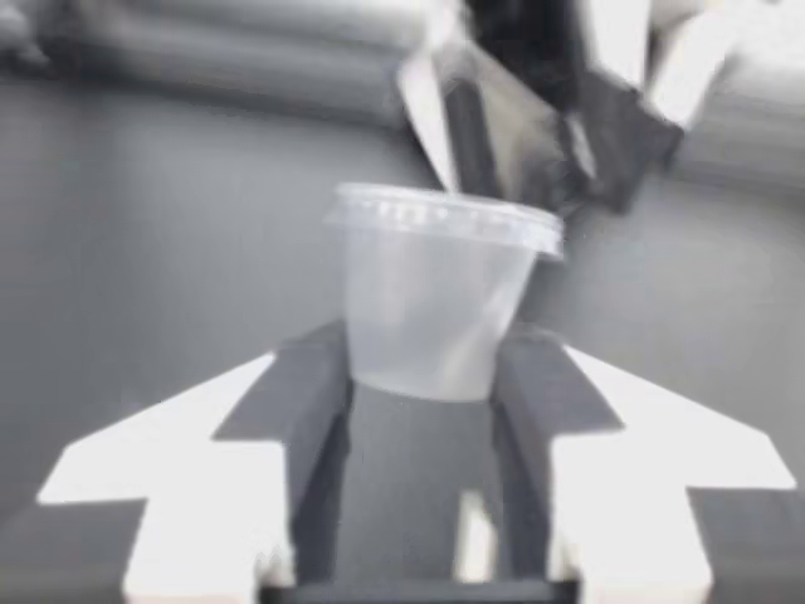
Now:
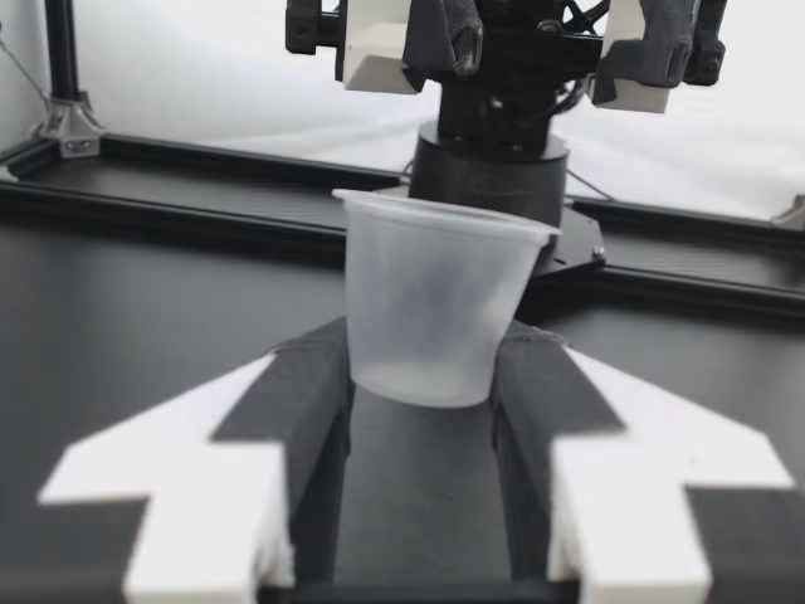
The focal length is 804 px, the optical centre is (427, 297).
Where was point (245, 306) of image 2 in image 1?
[292, 194]
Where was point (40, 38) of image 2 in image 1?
out of view
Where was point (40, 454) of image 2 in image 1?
[100, 346]
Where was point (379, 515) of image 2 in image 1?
[436, 411]
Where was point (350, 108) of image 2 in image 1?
out of view
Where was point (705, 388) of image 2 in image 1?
[763, 286]
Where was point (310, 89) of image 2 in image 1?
out of view
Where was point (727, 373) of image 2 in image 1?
[787, 270]
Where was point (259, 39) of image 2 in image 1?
out of view
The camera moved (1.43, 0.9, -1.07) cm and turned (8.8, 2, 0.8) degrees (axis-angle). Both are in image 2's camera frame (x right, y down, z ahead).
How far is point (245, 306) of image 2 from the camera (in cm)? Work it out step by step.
Match in image 1: (292, 194)
Lens distortion: small
With the camera's turn undone = (292, 194) rotated by (-8.8, -2, -0.8) degrees = (263, 320)
Parallax in x = 263 - 245 = 18 px
Pixels from centre = 263 - 427 = -164 px
Depth = (focal length * move right - pixels from centre * move ahead) / parallax = (804 * 1.43 - (-164) * (-1.07)) / 18 = (1149.72 - 175.48) / 18 = 974.24 / 18 = 54.1 cm
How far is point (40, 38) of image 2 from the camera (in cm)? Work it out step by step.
Match in image 1: out of view, so can't triangulate
Depth: about 75.1 cm
